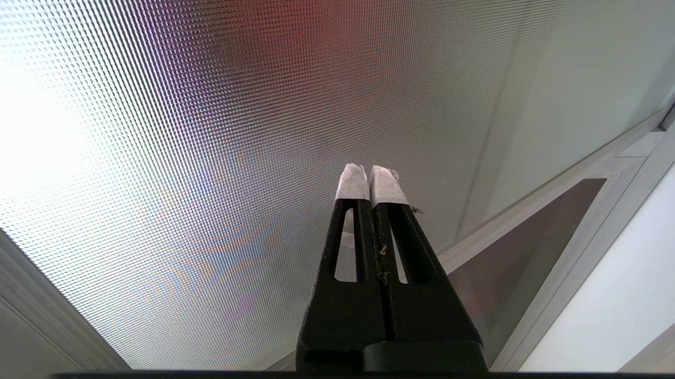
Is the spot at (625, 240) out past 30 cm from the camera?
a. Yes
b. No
a

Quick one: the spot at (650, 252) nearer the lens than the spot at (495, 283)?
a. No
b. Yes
b

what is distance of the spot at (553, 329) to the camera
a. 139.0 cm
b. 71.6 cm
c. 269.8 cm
b

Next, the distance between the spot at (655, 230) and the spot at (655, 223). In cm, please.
0.9 cm

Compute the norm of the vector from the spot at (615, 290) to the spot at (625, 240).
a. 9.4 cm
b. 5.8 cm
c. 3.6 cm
a

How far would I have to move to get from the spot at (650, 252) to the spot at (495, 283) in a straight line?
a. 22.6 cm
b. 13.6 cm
a

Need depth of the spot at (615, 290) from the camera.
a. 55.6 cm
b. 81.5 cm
a

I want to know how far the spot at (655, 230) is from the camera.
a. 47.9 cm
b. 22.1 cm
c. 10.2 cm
a

